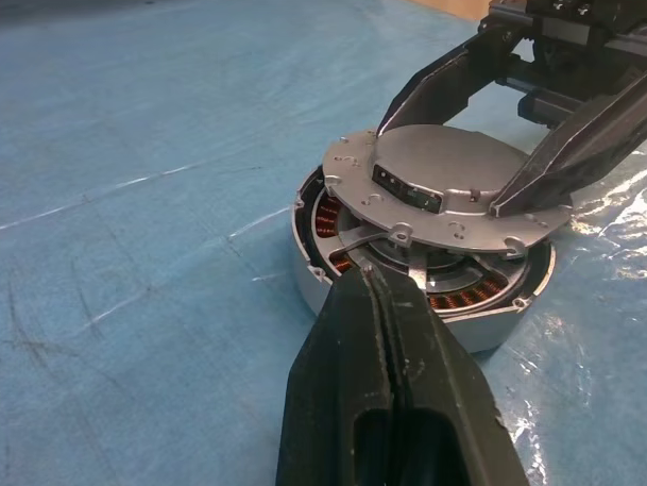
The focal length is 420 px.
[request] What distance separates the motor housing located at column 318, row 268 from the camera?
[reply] Around 14 centimetres
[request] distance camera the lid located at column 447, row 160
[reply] Around 15 centimetres
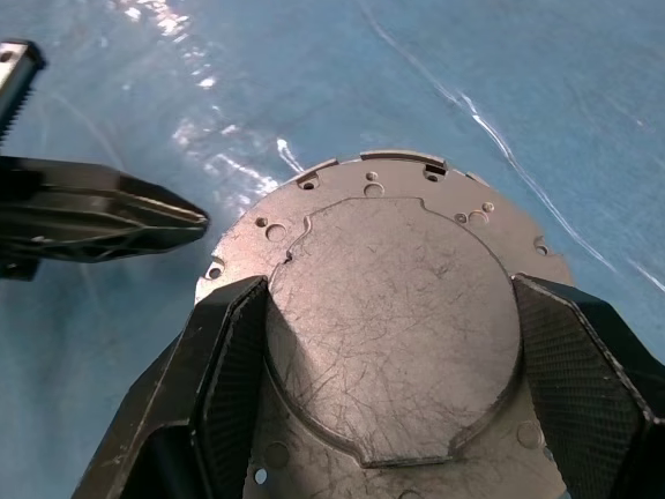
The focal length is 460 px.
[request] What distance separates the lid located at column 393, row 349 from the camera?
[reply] Around 9 centimetres
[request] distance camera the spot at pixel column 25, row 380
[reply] Around 20 centimetres
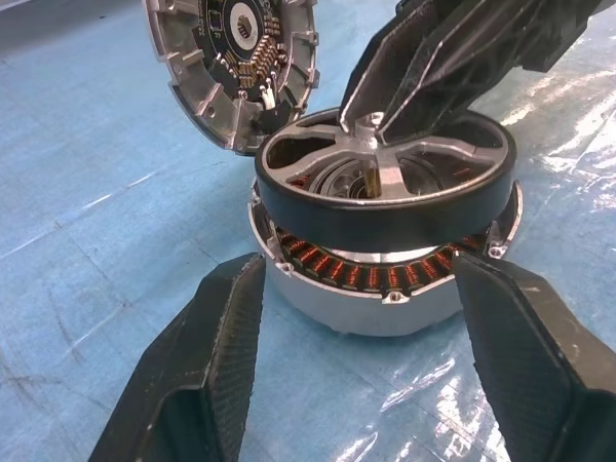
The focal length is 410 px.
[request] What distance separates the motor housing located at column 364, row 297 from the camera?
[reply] Around 11 centimetres
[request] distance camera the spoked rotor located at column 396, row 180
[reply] Around 11 centimetres
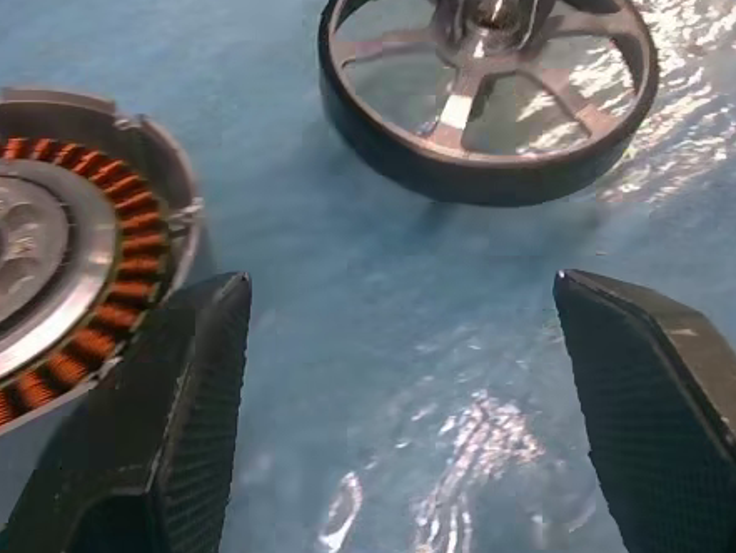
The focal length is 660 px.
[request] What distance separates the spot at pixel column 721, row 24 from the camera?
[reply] Around 25 centimetres
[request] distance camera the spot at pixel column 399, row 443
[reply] Around 13 centimetres
